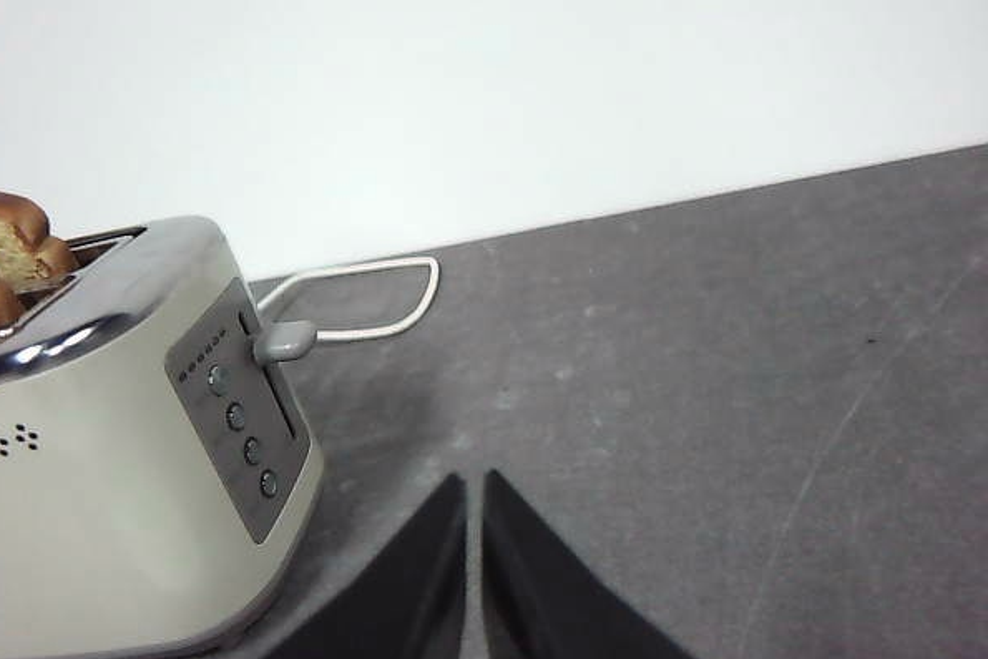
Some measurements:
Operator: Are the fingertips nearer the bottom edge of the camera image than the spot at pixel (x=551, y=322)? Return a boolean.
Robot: True
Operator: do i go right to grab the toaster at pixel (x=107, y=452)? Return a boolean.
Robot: False
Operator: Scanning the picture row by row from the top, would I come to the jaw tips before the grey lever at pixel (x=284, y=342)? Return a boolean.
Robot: False
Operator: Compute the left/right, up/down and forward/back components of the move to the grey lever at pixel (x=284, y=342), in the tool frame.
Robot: Left by 0.094 m; down by 0.077 m; forward by 0.242 m
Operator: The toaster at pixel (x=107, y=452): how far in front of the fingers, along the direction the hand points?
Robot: About 0.163 m
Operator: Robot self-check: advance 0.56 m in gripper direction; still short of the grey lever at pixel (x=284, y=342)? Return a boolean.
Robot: False
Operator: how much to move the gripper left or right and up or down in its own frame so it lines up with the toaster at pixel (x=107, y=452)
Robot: Left by 0.149 m; down by 0.092 m
